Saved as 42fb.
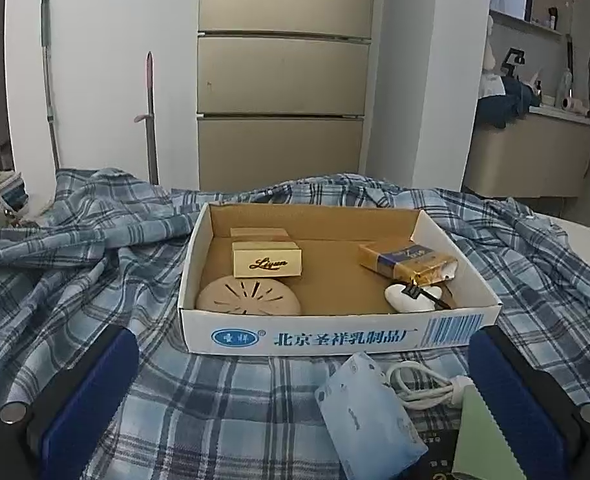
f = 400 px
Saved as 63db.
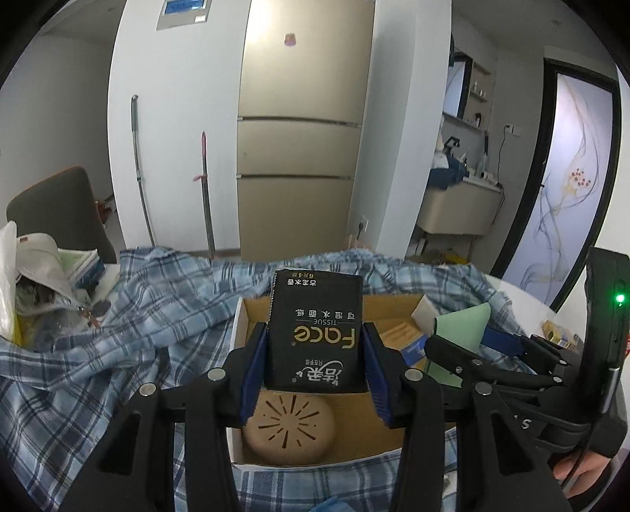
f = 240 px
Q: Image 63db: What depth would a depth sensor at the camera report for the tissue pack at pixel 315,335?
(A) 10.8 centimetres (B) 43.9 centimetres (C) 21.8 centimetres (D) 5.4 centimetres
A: A
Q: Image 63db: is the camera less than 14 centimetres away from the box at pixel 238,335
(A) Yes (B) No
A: B
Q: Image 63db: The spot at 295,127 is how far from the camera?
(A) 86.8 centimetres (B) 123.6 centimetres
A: A
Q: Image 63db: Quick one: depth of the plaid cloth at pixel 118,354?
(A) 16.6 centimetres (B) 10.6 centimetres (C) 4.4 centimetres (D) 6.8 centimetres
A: A
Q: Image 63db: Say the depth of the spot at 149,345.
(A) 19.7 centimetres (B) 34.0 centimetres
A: A
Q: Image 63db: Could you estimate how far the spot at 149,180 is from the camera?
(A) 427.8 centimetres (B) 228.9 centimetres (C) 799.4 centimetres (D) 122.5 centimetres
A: D
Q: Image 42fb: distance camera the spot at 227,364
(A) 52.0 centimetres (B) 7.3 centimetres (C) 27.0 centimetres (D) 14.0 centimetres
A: C
